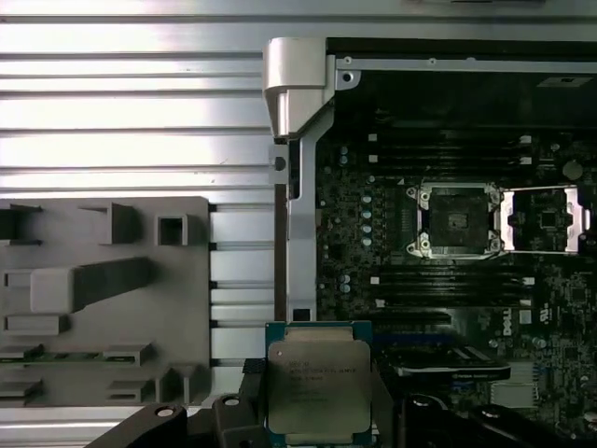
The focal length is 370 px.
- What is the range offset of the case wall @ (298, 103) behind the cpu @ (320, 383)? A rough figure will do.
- by 66 mm
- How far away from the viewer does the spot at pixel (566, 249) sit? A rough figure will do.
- That's 322 mm.
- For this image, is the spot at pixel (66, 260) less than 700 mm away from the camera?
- Yes
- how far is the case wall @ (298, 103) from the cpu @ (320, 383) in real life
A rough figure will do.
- It's about 151 mm.
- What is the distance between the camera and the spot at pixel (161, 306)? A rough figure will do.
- Roughly 372 mm from the viewpoint.
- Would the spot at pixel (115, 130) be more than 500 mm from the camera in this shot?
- No
